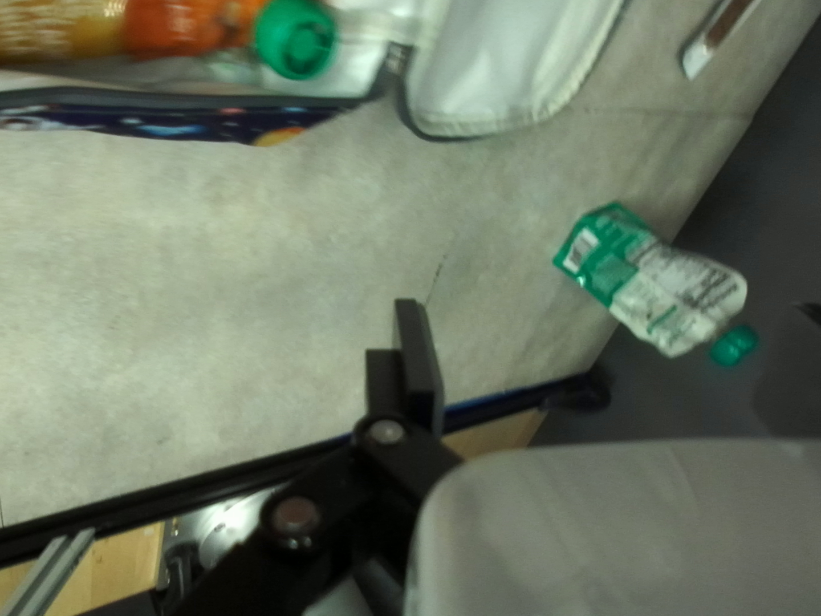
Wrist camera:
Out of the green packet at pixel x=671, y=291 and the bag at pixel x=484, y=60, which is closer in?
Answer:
The bag.
